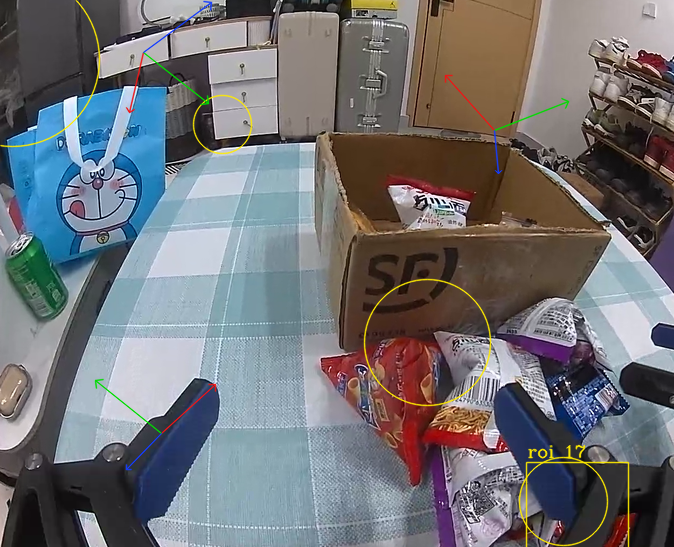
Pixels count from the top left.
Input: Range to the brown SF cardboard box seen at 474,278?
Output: 23.2 cm
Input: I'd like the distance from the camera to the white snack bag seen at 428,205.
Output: 31.6 cm
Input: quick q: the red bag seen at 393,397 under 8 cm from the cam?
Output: No
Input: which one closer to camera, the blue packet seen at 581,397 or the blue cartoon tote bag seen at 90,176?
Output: The blue packet
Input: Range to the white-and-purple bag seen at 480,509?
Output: 14.0 cm
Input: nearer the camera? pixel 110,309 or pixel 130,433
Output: Pixel 130,433
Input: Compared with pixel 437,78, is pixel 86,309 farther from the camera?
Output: No
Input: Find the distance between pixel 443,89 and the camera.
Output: 235.2 cm
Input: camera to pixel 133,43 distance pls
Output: 137.1 cm
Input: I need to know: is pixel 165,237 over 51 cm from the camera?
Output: No
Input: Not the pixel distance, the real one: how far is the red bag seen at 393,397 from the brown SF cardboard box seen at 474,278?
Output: 10.8 cm
